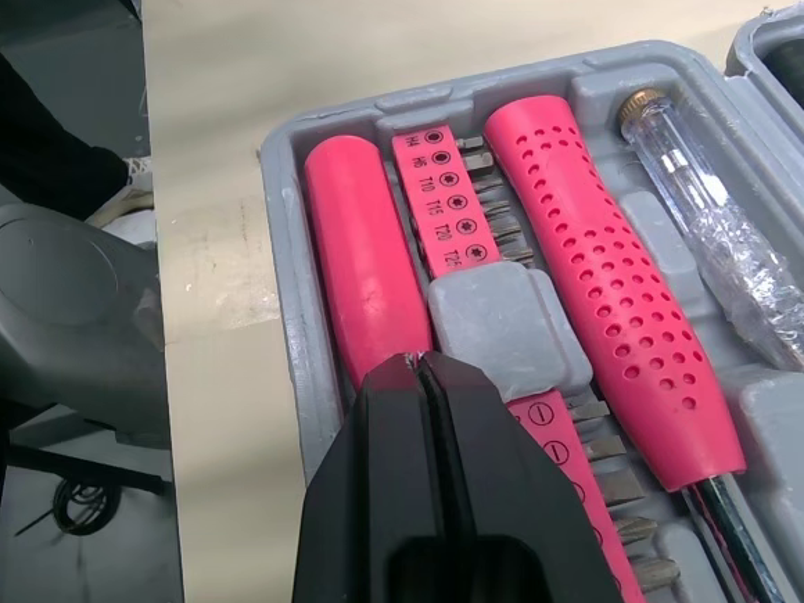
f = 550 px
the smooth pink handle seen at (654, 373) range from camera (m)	0.11
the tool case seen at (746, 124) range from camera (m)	0.13
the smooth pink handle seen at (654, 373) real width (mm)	22
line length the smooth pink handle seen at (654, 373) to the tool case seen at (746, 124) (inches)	3
